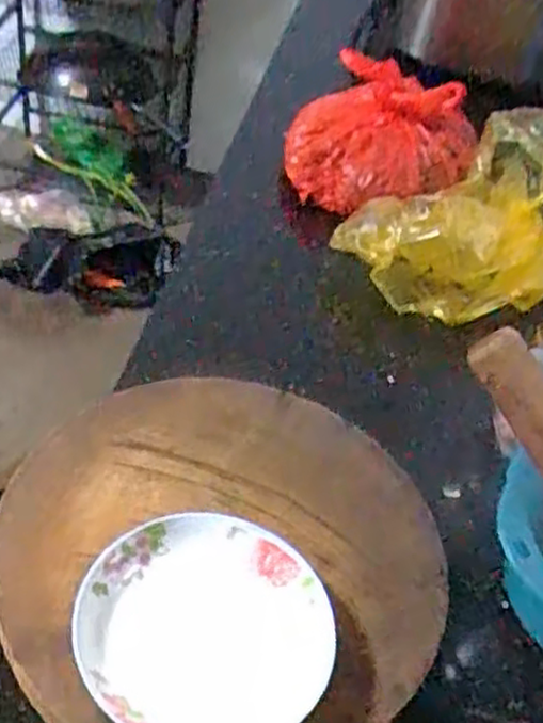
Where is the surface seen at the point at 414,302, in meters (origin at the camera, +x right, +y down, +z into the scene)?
(0.157, -0.064, 0.926)

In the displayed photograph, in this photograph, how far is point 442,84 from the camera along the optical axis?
1120 millimetres

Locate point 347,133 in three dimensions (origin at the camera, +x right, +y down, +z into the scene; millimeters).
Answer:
(91, -276, 1030)

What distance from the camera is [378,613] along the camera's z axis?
616 mm

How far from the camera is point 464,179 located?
1028 mm

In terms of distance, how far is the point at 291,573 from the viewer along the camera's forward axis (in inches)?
23.72

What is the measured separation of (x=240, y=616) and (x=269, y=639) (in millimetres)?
27

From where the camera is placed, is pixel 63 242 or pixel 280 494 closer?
pixel 280 494

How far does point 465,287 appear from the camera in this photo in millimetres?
912

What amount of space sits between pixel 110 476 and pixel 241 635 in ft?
0.63

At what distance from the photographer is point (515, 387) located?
0.64 m

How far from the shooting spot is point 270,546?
614 mm

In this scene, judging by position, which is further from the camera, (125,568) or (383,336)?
(383,336)

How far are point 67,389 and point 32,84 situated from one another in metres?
0.79

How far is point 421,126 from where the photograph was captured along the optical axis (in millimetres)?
1077

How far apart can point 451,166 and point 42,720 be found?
0.80m

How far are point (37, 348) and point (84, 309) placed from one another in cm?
16.4

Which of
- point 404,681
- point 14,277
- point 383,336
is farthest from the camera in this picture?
point 14,277

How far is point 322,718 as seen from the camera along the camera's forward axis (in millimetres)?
559

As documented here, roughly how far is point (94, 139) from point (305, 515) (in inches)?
68.78

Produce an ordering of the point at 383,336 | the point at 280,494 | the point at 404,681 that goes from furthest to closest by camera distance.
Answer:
the point at 383,336, the point at 280,494, the point at 404,681

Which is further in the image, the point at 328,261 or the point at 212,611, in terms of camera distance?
the point at 328,261

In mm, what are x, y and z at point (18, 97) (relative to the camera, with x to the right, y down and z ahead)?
(-650, -676, 2126)
